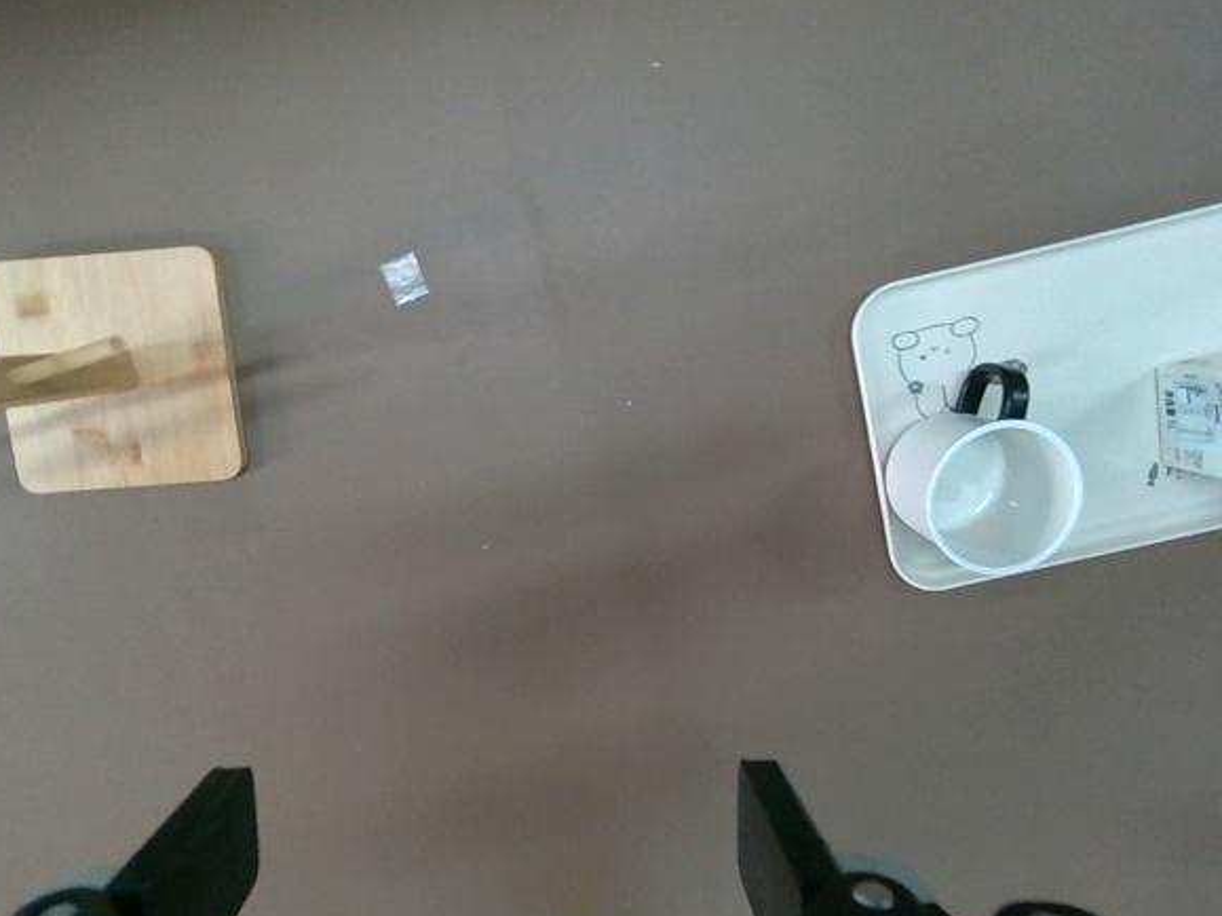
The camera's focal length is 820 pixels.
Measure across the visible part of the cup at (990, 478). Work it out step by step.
Actual size: about 10.9 cm
Edges: (934, 416), (1056, 551)
Size in pixels = sqrt((1056 - 934)^2 + (551 - 416)^2) = 182 px
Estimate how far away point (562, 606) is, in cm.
59.2
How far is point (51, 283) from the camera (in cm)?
54.6
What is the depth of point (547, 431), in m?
0.570
